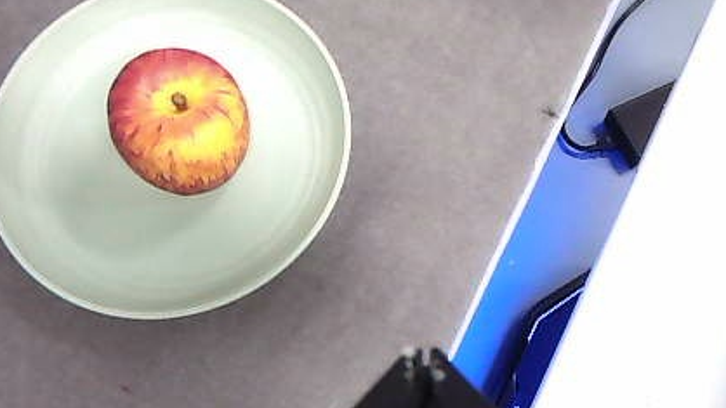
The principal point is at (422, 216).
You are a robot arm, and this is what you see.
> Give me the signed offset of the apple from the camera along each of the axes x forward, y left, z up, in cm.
(40.4, 12.4, 4.5)
